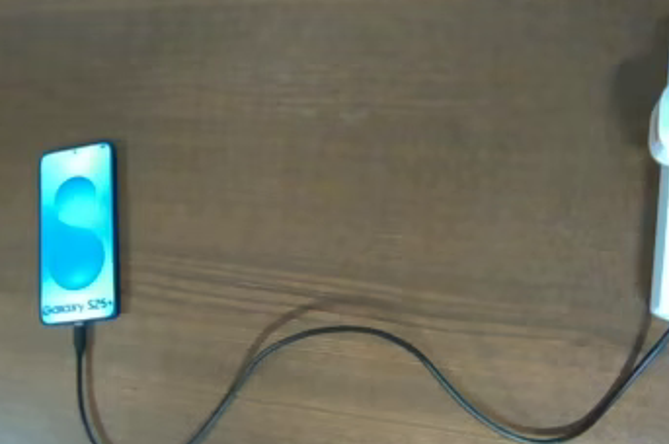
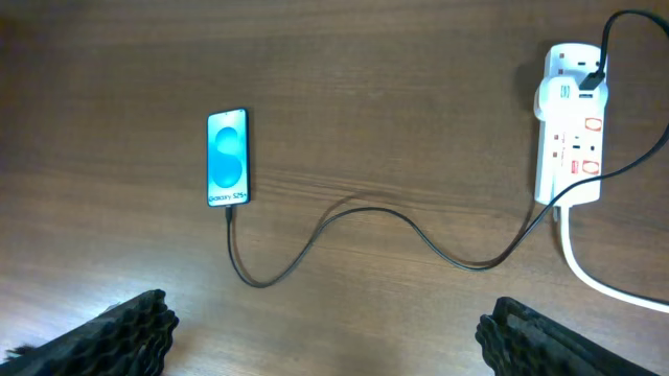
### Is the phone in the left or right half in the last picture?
left

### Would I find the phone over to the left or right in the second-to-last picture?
left

